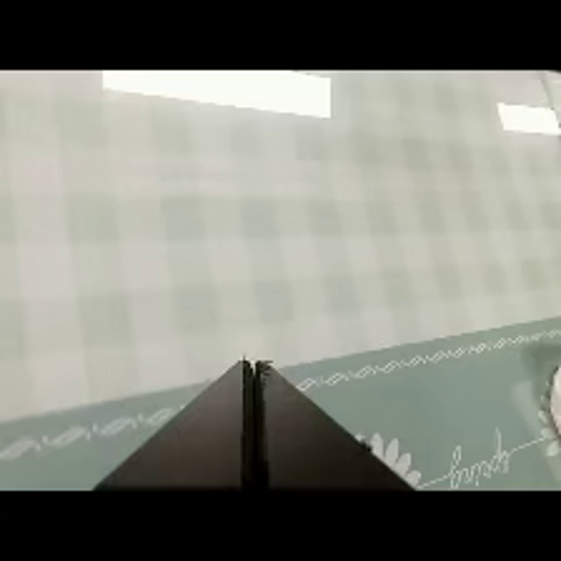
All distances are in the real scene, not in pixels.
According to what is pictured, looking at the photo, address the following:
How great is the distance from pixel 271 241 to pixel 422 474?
0.871 feet

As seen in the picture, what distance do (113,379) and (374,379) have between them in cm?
25.5

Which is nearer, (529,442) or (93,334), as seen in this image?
(93,334)

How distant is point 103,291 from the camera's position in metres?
0.47

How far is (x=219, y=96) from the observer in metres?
0.58

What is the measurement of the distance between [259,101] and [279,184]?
0.294ft

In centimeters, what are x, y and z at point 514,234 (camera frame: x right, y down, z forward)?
(32.0, -7.1, 75.9)

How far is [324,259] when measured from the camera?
0.59 m

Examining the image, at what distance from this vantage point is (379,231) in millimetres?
638

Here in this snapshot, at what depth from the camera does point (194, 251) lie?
0.52 meters

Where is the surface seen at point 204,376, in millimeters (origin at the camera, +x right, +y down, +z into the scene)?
(-47, 71, 490)

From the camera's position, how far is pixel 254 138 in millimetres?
585

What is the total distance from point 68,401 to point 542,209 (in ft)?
2.18

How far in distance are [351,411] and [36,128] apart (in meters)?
0.36

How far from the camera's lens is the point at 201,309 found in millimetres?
505

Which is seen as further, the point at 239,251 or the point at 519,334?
the point at 519,334

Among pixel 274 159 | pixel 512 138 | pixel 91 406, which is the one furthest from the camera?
pixel 512 138

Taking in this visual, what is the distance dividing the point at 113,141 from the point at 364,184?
27.4 cm

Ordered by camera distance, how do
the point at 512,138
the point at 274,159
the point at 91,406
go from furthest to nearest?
the point at 512,138 → the point at 274,159 → the point at 91,406

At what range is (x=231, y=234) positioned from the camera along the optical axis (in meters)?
0.54

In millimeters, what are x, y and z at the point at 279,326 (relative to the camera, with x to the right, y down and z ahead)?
(16, 33, 540)

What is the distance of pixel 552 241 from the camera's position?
79.7cm

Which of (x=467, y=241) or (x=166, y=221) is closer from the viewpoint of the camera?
(x=166, y=221)
